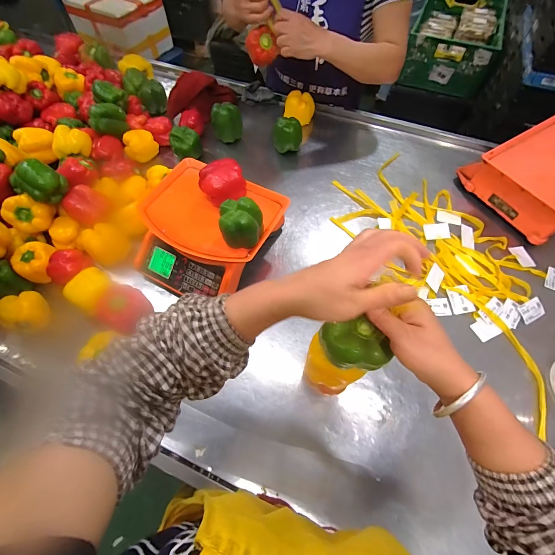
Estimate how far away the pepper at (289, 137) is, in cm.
88.1
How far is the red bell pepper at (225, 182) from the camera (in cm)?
60.9
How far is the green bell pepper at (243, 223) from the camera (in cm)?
55.2
